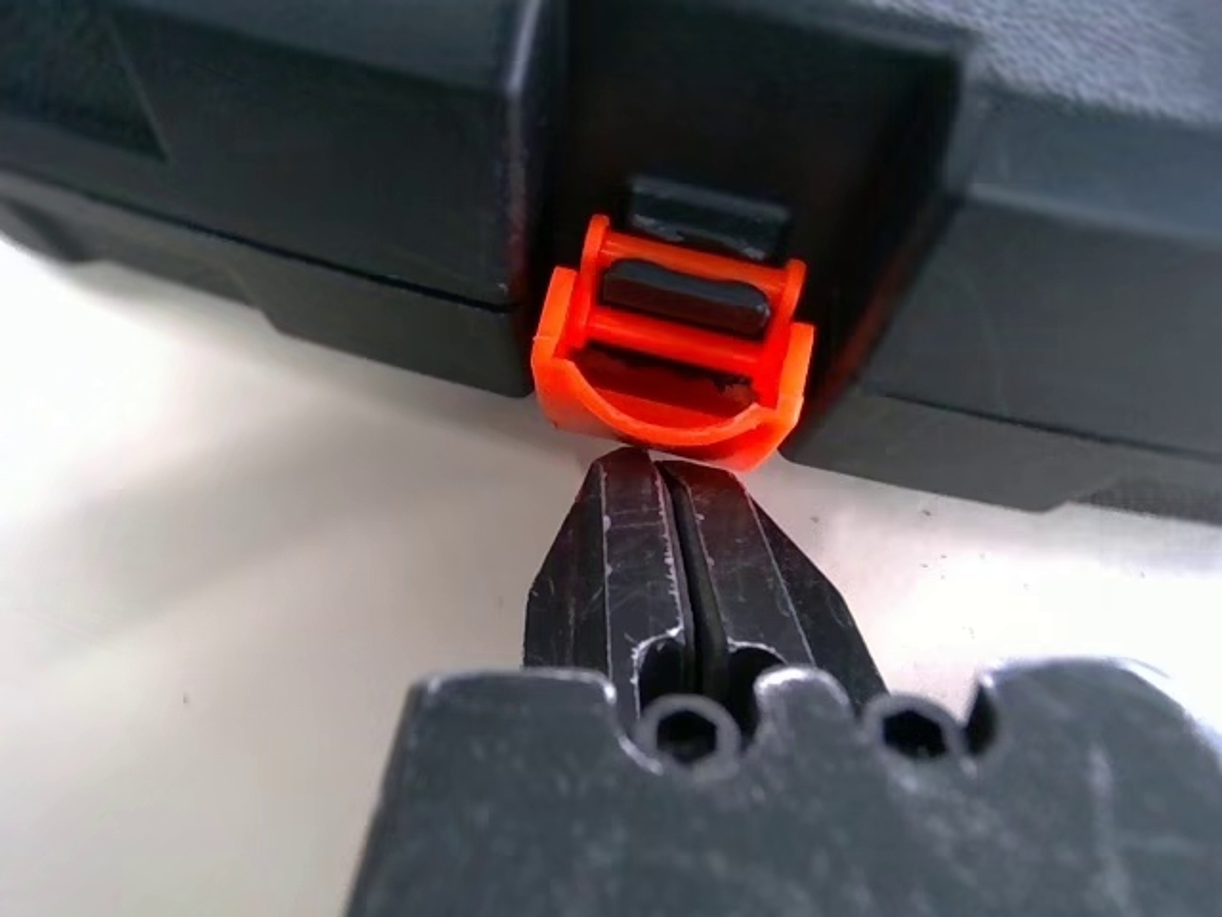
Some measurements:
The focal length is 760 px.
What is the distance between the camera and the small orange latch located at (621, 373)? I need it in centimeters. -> About 8.4 centimeters.
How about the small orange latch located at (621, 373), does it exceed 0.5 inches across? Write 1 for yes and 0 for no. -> 1
